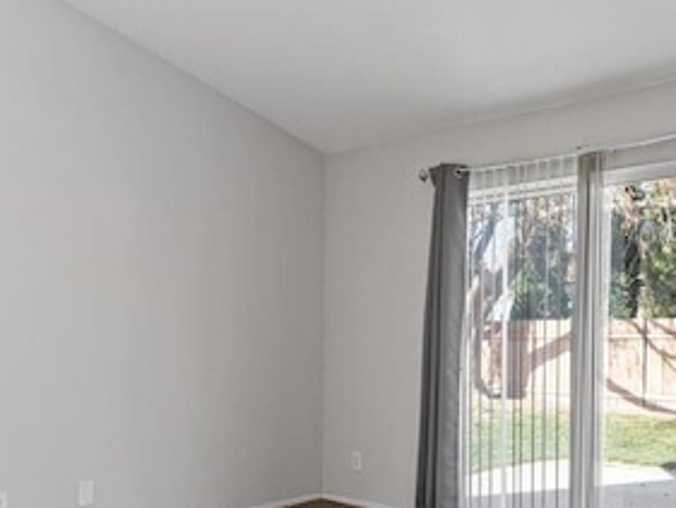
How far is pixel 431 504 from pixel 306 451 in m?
1.08

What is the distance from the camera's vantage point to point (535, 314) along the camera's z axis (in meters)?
4.27

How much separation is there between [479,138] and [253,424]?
7.13 feet

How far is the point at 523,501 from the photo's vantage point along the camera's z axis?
423 cm

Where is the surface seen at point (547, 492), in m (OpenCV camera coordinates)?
(1.10, 1.25, 4.12)

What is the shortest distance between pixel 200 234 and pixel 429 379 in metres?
1.54

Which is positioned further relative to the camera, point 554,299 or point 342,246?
point 342,246

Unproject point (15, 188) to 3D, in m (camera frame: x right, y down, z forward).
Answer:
(-1.49, -0.29, 4.23)

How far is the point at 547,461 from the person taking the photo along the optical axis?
414cm

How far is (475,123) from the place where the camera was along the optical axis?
473 cm

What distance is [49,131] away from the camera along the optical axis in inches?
172

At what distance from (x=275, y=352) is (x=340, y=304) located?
0.53 meters

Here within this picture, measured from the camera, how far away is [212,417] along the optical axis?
486cm

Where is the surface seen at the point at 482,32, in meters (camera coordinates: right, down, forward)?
(0.66, -0.99, 3.77)

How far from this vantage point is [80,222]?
4.43 m

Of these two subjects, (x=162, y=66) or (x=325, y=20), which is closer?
(x=325, y=20)

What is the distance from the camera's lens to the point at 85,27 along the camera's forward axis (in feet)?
14.9

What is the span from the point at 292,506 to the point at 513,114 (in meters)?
2.73

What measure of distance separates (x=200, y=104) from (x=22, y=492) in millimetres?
2286

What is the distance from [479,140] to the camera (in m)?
4.69
